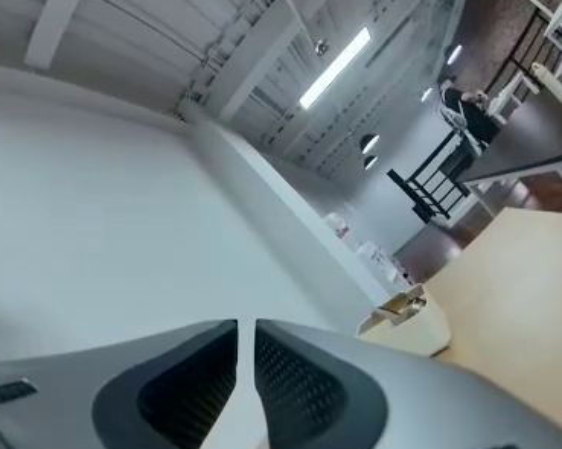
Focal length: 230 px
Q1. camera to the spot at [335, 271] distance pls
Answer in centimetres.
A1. 138.0 centimetres

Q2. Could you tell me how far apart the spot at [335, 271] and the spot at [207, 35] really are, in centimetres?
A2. 185.0 centimetres

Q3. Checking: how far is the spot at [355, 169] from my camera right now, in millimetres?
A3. 4468 millimetres

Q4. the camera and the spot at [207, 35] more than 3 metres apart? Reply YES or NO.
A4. NO

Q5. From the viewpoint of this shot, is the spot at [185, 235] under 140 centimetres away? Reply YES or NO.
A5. YES

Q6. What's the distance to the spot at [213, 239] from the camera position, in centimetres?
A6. 111.1 centimetres

